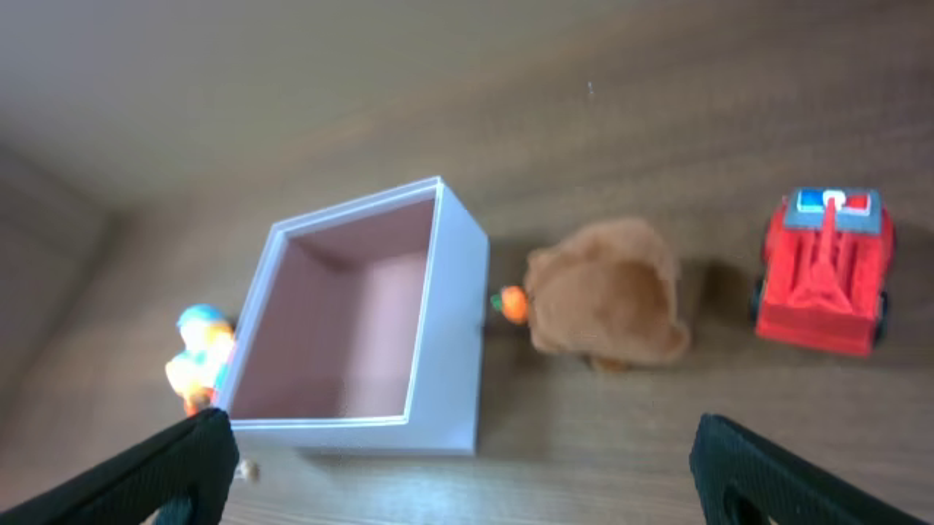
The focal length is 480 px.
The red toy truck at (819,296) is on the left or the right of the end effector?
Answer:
For the red toy truck at (819,296), it's right.
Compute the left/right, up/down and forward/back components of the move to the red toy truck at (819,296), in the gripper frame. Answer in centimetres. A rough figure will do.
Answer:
You'd move 17 centimetres right, 4 centimetres down and 13 centimetres forward.
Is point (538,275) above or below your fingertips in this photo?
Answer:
In the photo, point (538,275) is above the fingertips.
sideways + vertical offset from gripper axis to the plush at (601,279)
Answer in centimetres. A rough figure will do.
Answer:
Aligning the claw with the plush at (601,279) in the tool frame takes 8 centimetres right and 5 centimetres down.
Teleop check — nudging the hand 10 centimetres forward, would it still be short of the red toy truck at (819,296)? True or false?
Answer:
True.
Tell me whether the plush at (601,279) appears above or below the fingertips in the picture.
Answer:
In the picture, the plush at (601,279) is above the fingertips.
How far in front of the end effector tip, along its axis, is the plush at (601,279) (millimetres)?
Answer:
173 millimetres or so.
